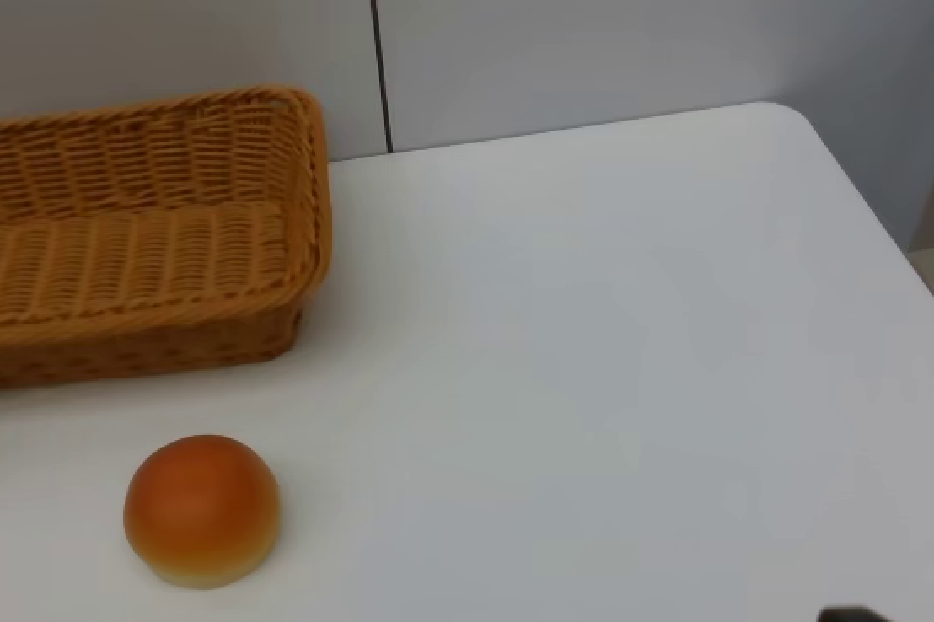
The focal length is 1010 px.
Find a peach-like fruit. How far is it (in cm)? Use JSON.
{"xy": [203, 509], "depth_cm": 42.2}
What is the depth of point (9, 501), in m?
0.492
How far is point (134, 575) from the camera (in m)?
0.457
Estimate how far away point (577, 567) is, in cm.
43.9
